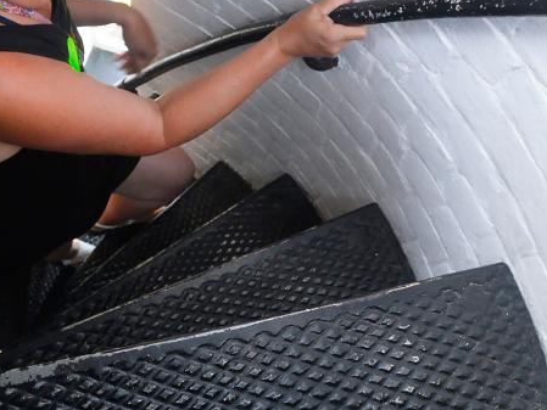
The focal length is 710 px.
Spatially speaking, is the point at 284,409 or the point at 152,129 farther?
the point at 152,129

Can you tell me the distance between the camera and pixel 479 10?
124 cm

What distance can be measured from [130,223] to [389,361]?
218 centimetres

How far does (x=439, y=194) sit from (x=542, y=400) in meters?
0.57

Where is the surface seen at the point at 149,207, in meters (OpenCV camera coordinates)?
(-0.55, 0.01, 3.12)

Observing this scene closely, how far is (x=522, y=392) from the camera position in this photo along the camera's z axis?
1.63 meters

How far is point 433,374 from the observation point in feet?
5.07

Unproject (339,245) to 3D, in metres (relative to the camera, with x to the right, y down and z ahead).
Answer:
(0.20, 0.12, 2.25)

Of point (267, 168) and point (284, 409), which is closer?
point (284, 409)

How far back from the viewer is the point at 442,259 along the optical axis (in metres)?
2.08

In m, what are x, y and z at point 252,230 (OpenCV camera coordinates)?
(-0.08, 0.10, 2.78)

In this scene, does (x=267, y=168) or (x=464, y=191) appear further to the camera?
(x=267, y=168)

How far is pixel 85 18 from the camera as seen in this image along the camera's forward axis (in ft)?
7.75

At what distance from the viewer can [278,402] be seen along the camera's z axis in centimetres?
136

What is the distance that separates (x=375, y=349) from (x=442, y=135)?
1.89ft

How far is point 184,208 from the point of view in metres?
3.17

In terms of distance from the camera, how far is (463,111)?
164 centimetres

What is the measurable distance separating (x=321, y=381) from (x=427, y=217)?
2.64 feet

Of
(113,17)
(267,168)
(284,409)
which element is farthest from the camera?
(267,168)

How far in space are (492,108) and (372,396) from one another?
64cm

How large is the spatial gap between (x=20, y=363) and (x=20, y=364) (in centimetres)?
2

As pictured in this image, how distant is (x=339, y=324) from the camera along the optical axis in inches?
60.8

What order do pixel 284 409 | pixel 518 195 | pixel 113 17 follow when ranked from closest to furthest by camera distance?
pixel 284 409 → pixel 518 195 → pixel 113 17
